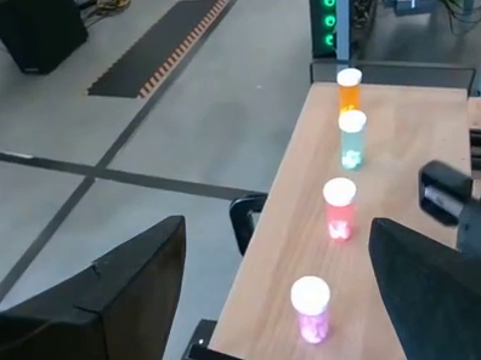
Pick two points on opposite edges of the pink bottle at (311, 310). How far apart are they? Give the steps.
Real size ≈ 2.0 cm
Opposite edges: (296, 310), (327, 310)
Apparent size = 327 − 296 = 31 px
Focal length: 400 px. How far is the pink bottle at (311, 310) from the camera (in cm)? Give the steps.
Depth = focal length × real size / apparent size = 400 × 2.0 / 31 = 25.8 cm
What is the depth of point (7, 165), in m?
2.31
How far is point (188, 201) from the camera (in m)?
1.84
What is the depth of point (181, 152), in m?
2.12
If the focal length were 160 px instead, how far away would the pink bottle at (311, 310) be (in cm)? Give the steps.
Depth = focal length × real size / apparent size = 160 × 2.0 / 31 = 10.3 cm
